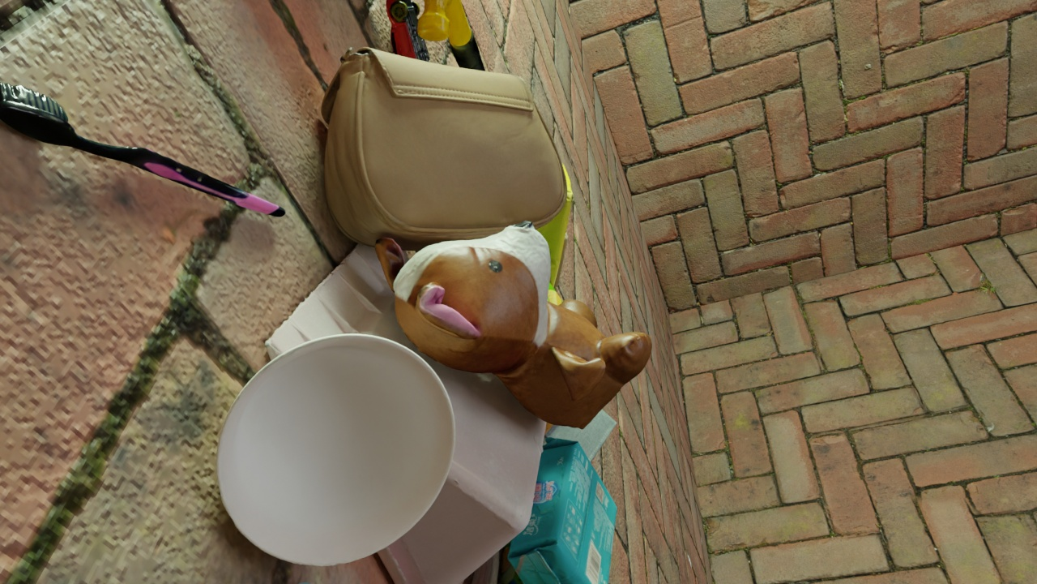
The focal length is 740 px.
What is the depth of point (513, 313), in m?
0.46
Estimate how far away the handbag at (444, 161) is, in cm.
59.0
